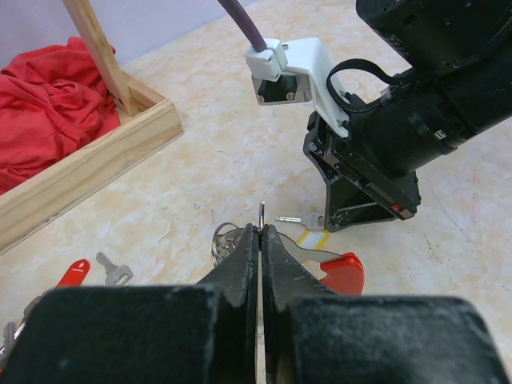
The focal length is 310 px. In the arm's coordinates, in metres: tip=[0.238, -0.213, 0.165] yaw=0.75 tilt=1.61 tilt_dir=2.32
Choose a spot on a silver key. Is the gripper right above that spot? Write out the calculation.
Silver key: at (118, 275)
Spot straight below the gripper: (285, 336)
Error right in the image ≈ -0.163 m
Error up in the image ≈ 0.059 m
Image right, in the arm's axes = (cos(yaw), sin(yaw)) = (cos(0.75), sin(0.75)) = (0.732, 0.682)
Image up, in the arm's axes = (-sin(yaw), cos(yaw)) = (-0.682, 0.732)
Move = error right * image right + error up * image up = -0.163 * (0.732, 0.682) + 0.059 * (-0.682, 0.732) = (-0.160, -0.068) m
New position = tip + move = (0.238, -0.213) + (-0.160, -0.068) = (0.078, -0.281) m
Length of the move = sqrt((-0.160)^2 + (-0.068)^2) = 0.174 m
Lined up (within 0.02 m)? 0.174 >= 0.02, so no
